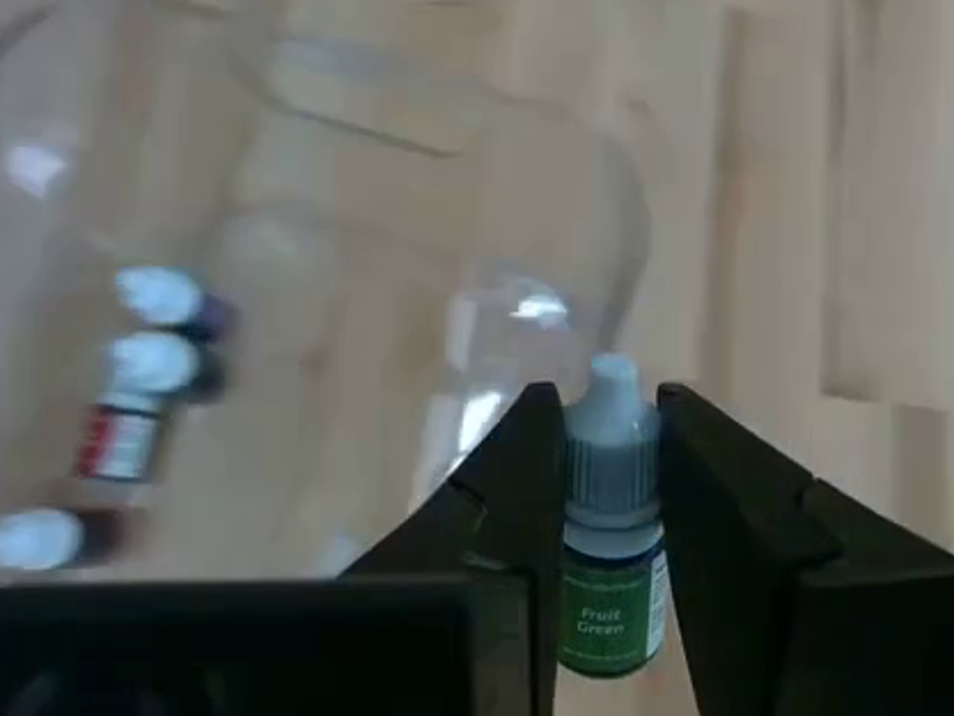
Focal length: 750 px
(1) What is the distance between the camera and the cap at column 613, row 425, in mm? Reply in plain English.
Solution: The camera is 95 millimetres from the cap at column 613, row 425.
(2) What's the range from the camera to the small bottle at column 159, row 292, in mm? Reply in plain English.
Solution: Close to 229 millimetres.
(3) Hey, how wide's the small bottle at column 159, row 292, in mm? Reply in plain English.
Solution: About 18 millimetres.
